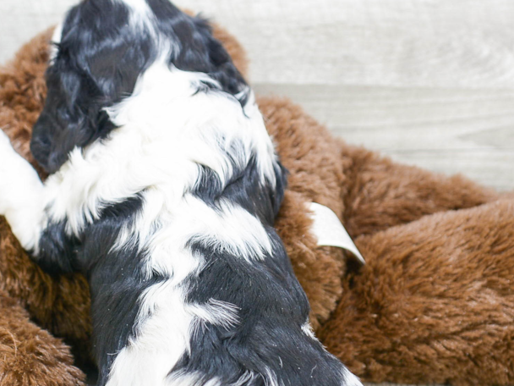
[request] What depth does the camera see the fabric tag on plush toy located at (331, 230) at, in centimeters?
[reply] approx. 42.1 centimetres
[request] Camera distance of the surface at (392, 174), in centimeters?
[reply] approx. 48.4 centimetres
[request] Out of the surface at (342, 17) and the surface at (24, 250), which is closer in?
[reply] the surface at (24, 250)
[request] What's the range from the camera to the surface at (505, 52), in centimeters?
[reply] approx. 51.2 centimetres
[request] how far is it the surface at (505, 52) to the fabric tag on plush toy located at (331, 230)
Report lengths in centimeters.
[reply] approx. 18.7 centimetres
